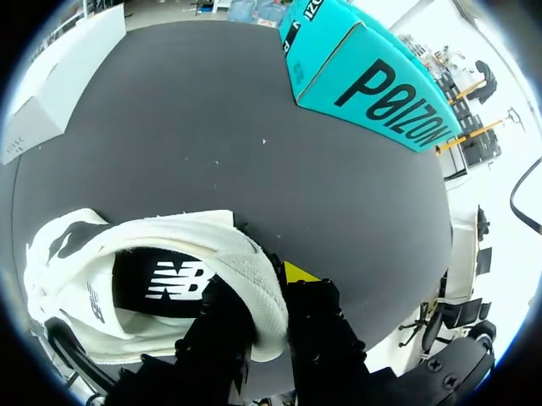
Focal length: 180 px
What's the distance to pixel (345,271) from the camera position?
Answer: It's about 21 centimeters away.
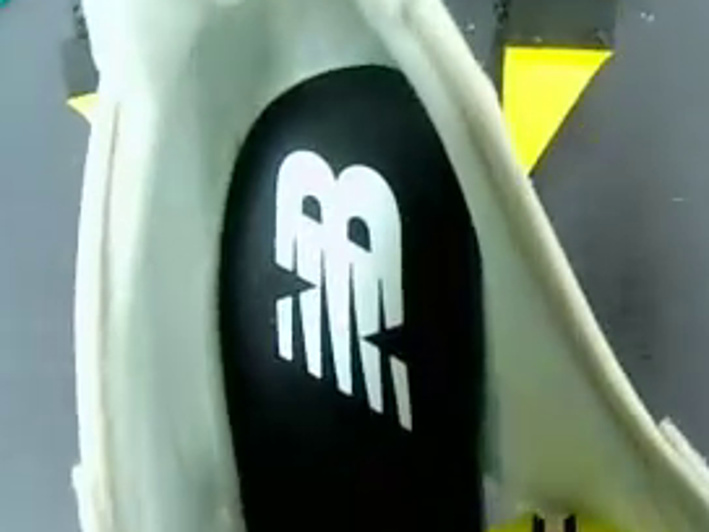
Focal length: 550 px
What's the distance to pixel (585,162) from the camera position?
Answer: It's about 15 centimeters away.
